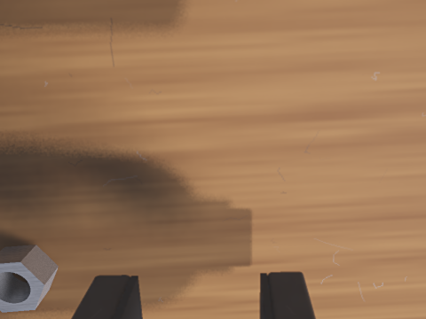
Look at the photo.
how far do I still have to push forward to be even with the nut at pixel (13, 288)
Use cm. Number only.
2.9

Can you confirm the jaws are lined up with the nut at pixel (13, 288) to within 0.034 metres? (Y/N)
N

